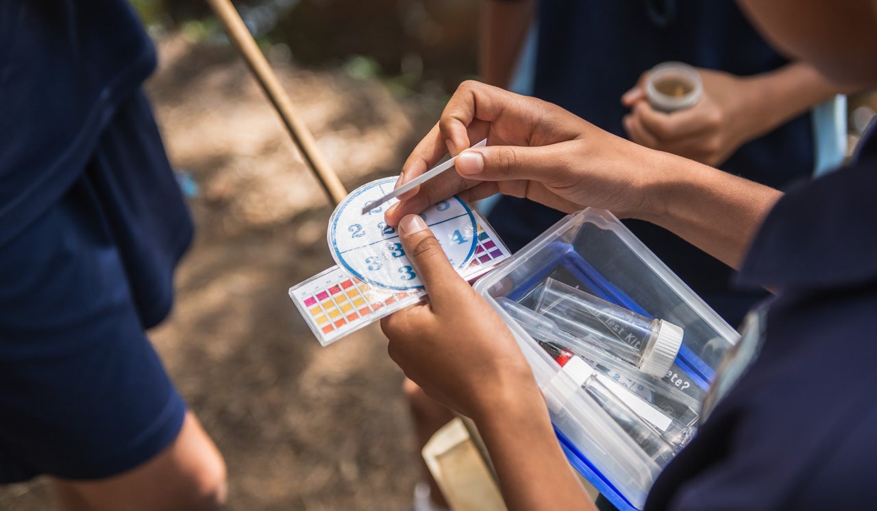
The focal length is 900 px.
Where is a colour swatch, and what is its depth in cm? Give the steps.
Location: (370, 301)
Opposite edges: (301, 315), (507, 248)
Size in pixels = √((507 - 301)² + (315 - 248)²) = 217 px
Physical size ≈ 11.9 cm
Distance = focal length · physical size / size in pixels = 900 · 11.9 / 217 = 49.4 cm
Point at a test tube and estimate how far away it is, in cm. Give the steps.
Location: (614, 376)
Opposite edges: (500, 297), (689, 439)
Size in pixels = √((689 - 500)² + (439 - 297)²) = 236 px
Physical size ≈ 13.2 cm
Distance = focal length · physical size / size in pixels = 900 · 13.2 / 236 = 50.3 cm
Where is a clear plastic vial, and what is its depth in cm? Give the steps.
Location: (611, 328)
Opposite edges: (539, 296), (674, 357)
Size in pixels = √((674 - 539)² + (357 - 296)²) = 148 px
Physical size ≈ 8.6 cm
Distance = focal length · physical size / size in pixels = 900 · 8.6 / 148 = 52.3 cm
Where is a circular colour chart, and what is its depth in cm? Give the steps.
Location: (384, 244)
Opposite edges: (328, 239), (477, 235)
Size in pixels = √((477 - 328)² + (239 - 235)²) = 149 px
Physical size ≈ 8.7 cm
Distance = focal length · physical size / size in pixels = 900 · 8.7 / 149 = 52.6 cm
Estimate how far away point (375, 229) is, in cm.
52.6
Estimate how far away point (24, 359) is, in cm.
58.4
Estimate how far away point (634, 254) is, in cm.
54.4
